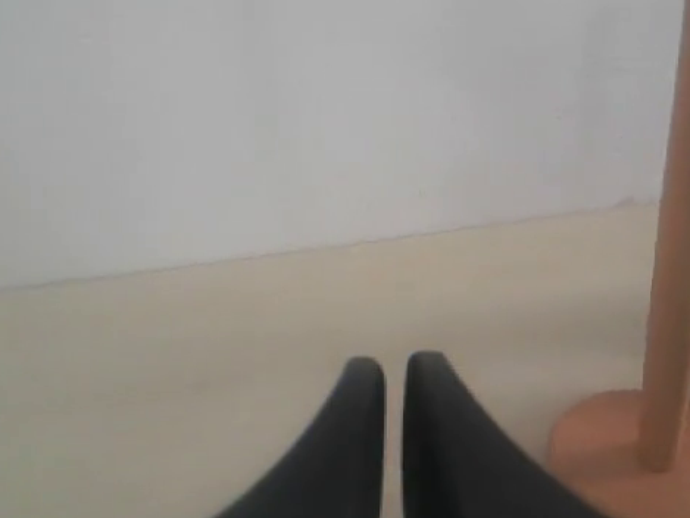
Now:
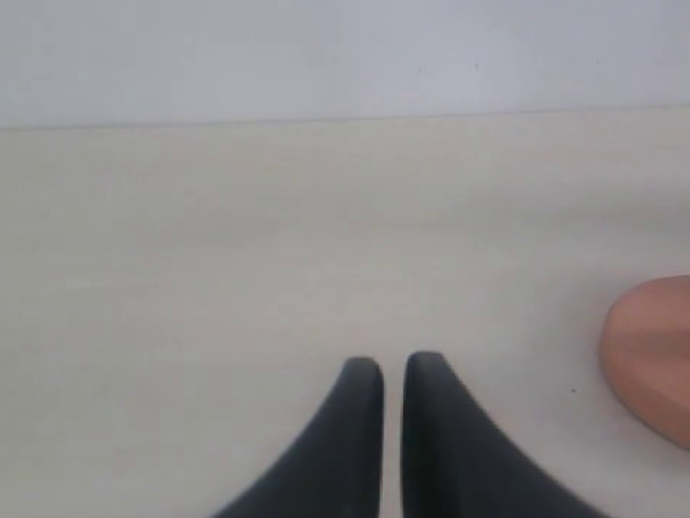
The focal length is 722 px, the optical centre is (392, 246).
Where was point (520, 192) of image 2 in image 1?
[466, 315]
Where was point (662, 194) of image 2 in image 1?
[591, 305]
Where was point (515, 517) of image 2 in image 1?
on the gripper
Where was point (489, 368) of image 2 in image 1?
hidden
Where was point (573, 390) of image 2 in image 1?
hidden
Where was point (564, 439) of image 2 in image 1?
out of view
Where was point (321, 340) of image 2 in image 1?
hidden
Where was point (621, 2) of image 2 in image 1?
[536, 131]
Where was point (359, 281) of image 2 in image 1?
hidden
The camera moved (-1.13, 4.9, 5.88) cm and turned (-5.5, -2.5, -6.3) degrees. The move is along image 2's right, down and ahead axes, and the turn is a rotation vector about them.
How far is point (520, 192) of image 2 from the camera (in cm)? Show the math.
In image 1: (466, 315)
Lens distortion: small
With the camera's turn undone = (466, 315) rotated by (5.5, 2.5, 6.3) degrees = (493, 255)
Shift in y = 255 - 192 = 63 px
Pixels from centre = 255 - 246 = 9 px
Depth = (focal length · move down - pixels from centre · move ahead) / shift = (722 · 4.9 - 9 · 5.88) / 63 = (3537.8 - 52.92) / 63 = 3484.88 / 63 = 55.3 cm
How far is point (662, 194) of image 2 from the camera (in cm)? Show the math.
In image 1: (591, 305)
Lens distortion: small
With the camera's turn undone = (591, 305) rotated by (5.5, 2.5, 6.3) degrees = (620, 259)
Shift in y = 259 - 194 = 65 px
Pixels from centre = 259 - 246 = 13 px
Depth = (focal length · move down - pixels from centre · move ahead) / shift = (722 · 4.9 - 13 · 5.88) / 65 = (3537.8 - 76.44) / 65 = 3461.36 / 65 = 53.3 cm
